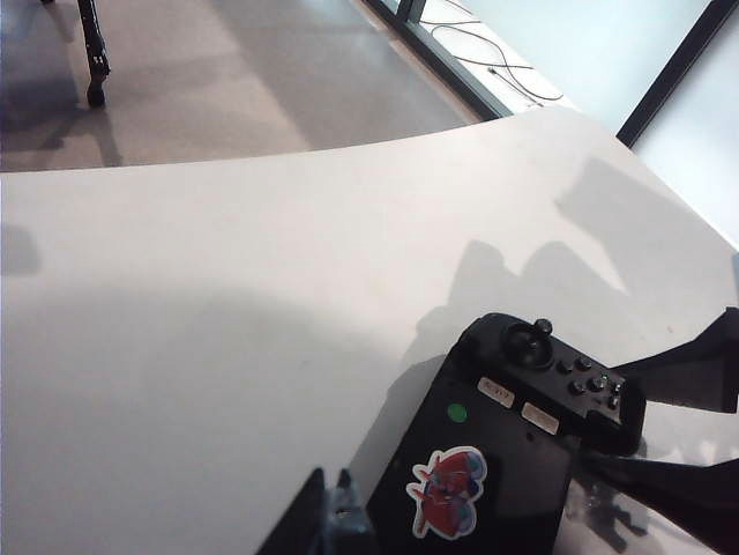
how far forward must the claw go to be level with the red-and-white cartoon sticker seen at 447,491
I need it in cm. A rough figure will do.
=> 10
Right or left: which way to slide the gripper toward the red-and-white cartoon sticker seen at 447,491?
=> right
